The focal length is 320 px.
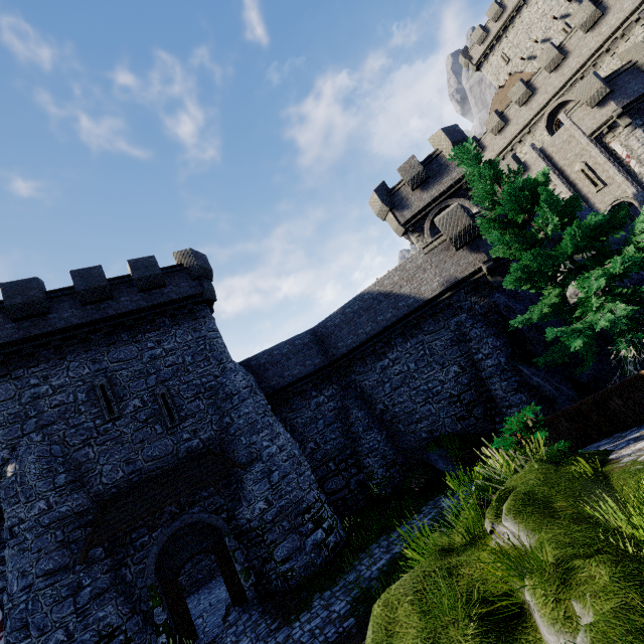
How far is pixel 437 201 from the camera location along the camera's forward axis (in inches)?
817

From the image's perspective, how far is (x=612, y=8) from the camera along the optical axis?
24438mm

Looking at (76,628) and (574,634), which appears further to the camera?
(76,628)

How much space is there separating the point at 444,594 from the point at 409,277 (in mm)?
15221

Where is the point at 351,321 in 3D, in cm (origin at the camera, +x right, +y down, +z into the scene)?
(180, -3, 1956)

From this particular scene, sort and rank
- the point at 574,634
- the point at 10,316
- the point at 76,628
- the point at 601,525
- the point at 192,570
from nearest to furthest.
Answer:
1. the point at 574,634
2. the point at 601,525
3. the point at 76,628
4. the point at 10,316
5. the point at 192,570

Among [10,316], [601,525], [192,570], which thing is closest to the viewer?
[601,525]

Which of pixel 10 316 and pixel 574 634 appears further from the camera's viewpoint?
pixel 10 316

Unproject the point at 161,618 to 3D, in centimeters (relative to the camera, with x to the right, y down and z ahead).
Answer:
(-602, 1112, 1208)

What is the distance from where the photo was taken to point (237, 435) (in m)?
15.6

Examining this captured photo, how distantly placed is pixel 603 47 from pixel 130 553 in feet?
147

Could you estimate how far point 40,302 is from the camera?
1457cm

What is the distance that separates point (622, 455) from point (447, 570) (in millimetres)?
4381

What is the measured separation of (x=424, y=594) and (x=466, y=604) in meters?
0.54

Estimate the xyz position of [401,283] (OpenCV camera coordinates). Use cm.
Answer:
(443, -215, 1784)

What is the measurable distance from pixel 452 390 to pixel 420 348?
2760 millimetres

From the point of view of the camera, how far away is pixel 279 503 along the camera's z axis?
1438 centimetres

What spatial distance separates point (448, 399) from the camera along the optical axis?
1733 centimetres

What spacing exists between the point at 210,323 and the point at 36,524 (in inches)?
413

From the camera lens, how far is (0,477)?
47.0ft

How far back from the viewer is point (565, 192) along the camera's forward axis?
26.8m

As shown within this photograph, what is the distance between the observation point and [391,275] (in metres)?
18.1
